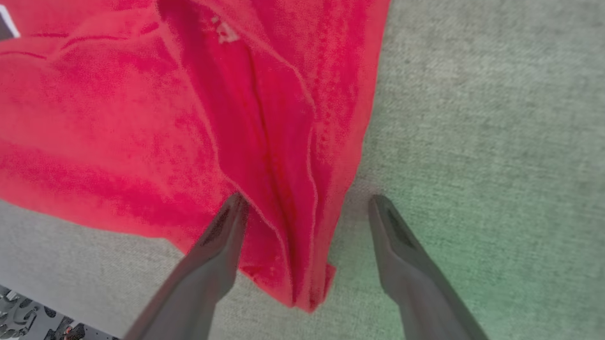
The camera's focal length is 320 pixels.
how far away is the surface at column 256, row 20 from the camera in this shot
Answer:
8.4 centimeters.
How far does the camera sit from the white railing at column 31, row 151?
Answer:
No white railing visible.
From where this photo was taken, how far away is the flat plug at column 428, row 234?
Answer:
No flat plug visible.
